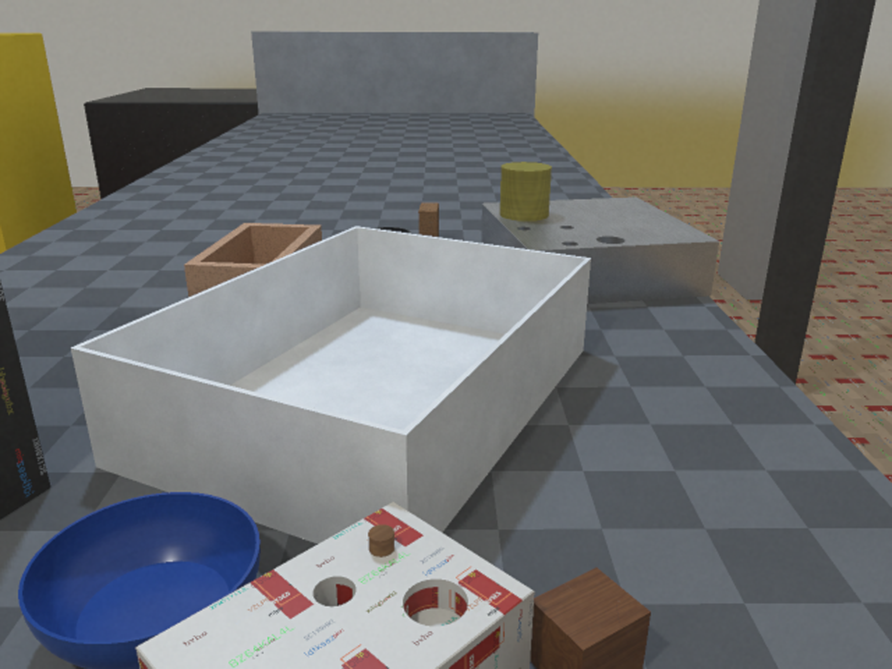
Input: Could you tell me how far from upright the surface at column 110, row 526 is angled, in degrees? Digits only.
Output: 14
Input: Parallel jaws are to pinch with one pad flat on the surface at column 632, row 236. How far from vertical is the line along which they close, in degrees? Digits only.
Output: 0
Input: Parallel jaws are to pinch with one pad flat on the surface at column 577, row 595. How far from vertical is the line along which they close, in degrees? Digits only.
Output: 0
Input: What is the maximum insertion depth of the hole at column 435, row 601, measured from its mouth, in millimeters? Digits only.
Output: 14
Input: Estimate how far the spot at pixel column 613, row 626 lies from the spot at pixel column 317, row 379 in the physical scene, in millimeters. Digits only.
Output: 296
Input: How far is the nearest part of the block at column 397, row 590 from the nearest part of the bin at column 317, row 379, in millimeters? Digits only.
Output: 7
